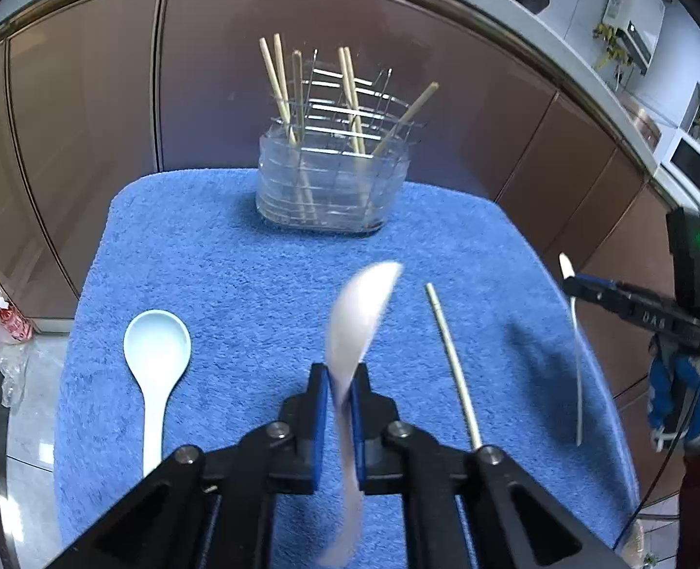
Measured from the camera, point (273, 210) sits behind point (515, 420) by 5.7 centimetres.
Of point (402, 437) and point (510, 399), the one with the larger depth is point (510, 399).
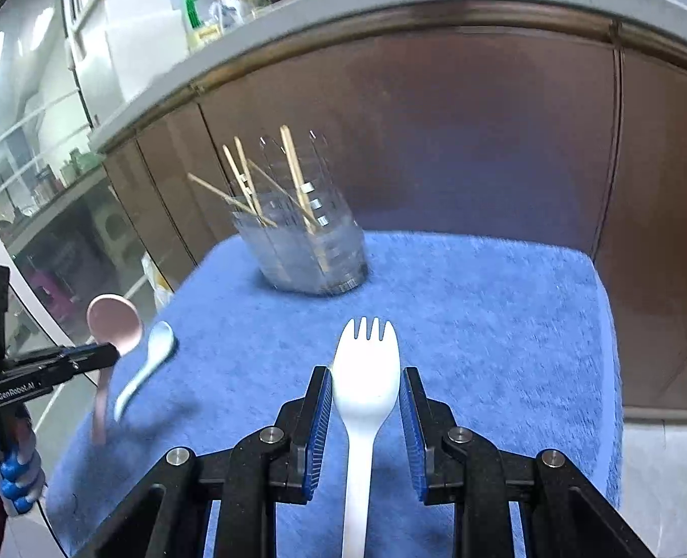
Measured from the camera, point (202, 282) sits behind point (412, 338) by 18.2 centimetres.
Of point (382, 450) and point (517, 214), the one with the larger depth is point (517, 214).
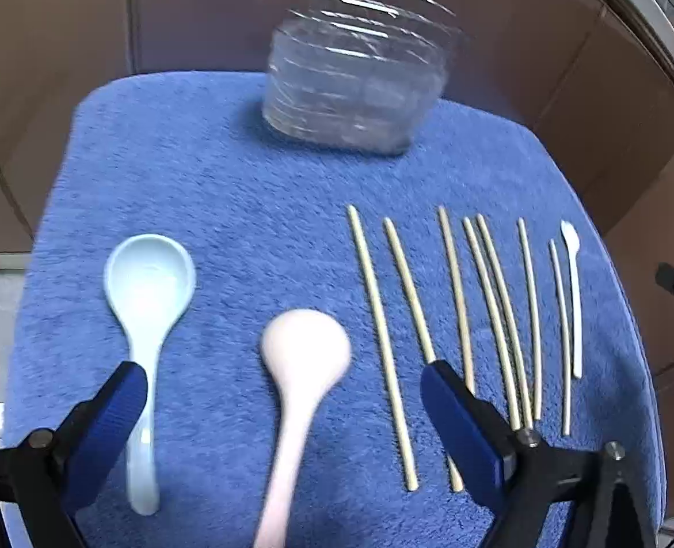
Measured from the camera, point (163, 136) sits behind point (87, 171) by 3.7 centimetres.
Of point (410, 300) and point (482, 152), the one with the larger depth is point (482, 152).
